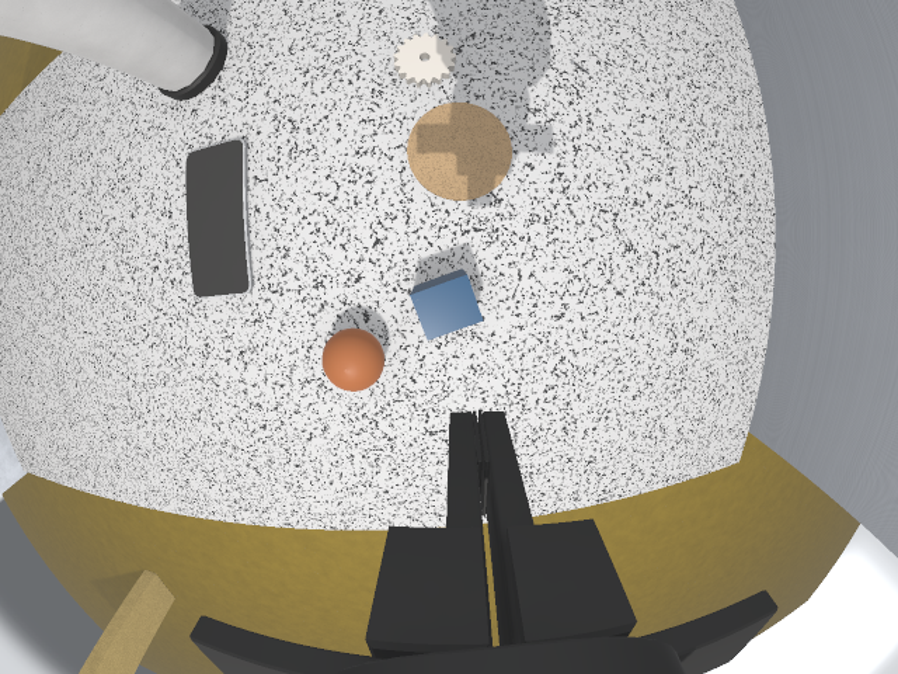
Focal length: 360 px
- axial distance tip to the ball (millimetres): 160
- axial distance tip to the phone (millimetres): 198
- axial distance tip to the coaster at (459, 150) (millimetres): 213
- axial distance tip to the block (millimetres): 166
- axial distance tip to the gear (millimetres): 202
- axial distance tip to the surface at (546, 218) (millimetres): 222
